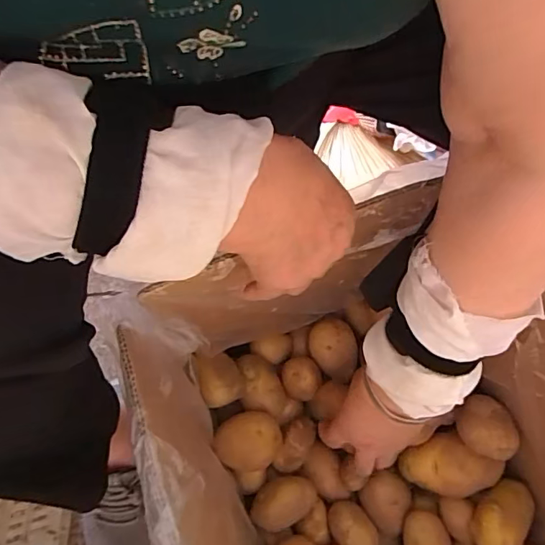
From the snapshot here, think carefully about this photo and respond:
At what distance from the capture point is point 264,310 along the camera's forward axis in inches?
17.82

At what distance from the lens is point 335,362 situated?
1.784ft

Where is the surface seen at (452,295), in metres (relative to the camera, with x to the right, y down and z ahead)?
(0.114, 0.015, 0.306)

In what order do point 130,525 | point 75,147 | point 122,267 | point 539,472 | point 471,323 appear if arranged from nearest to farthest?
point 75,147 → point 122,267 → point 471,323 → point 539,472 → point 130,525

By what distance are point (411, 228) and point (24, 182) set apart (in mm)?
295

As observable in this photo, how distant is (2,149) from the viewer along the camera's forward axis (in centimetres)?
18.2

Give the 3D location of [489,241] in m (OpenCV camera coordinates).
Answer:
(0.122, -0.017, 0.272)

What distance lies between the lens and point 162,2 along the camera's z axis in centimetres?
18.5

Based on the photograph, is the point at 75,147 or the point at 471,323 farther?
the point at 471,323

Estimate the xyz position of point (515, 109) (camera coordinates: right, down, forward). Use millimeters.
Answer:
(109, -73, 217)

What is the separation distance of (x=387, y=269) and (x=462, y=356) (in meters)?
0.099

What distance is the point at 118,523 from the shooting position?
561mm

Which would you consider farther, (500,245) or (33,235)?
(500,245)

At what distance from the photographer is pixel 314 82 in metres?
0.347

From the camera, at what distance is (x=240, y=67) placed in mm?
236

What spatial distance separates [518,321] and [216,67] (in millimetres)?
240

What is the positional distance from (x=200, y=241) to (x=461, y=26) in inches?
5.52

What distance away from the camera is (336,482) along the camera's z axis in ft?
1.789

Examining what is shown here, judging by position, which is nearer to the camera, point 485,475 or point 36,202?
point 36,202

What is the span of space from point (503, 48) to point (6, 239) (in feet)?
0.704

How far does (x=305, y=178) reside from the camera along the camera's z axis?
247mm

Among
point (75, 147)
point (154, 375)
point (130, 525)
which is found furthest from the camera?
point (130, 525)
